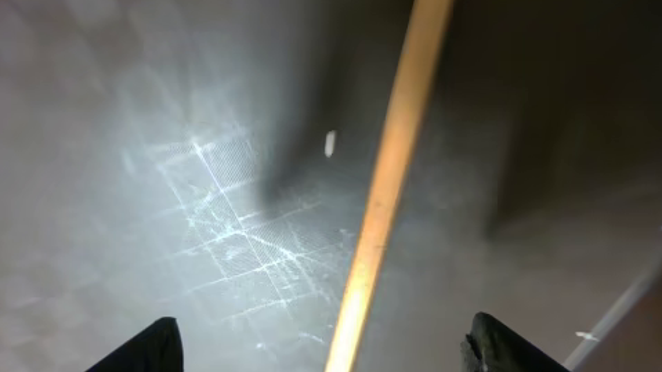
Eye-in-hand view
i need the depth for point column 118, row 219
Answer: 12.3 cm.
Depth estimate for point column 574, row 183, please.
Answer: 10.7 cm.
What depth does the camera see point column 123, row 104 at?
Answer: 10.9 cm.
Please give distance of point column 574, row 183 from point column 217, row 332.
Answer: 10.6 cm.
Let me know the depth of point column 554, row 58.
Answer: 9.7 cm.
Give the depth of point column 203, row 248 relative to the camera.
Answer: 12.3 cm.
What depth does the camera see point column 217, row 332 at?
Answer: 13.5 cm.
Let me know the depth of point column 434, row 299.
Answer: 12.3 cm.
